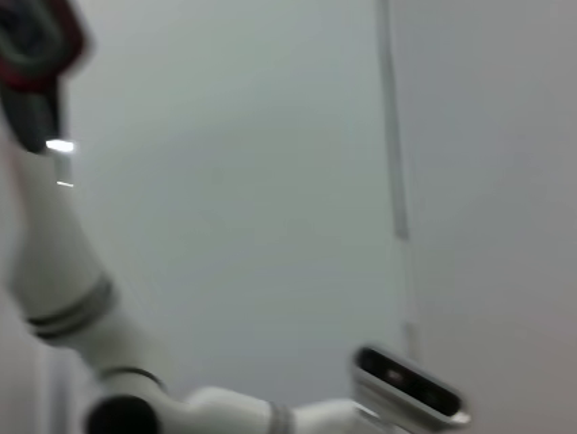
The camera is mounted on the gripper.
Prompt: Report the point-to-point distance between point (545,383) and point (168,105). Use inches.
Response: 20.3 inches

Prompt: Report the point-to-point distance between point (111,198) and point (428,46). Use inches.
Response: 15.9 inches

Prompt: Report the point-to-point distance between point (359,415) and point (176,236). Use inches.
Response: 15.9 inches

Prompt: depth from camera for point (545,383)
Use inches.
Response: 33.6 inches

Prompt: Which is further into the scene, point (176,236) or point (359,415)?
Response: Point (176,236)

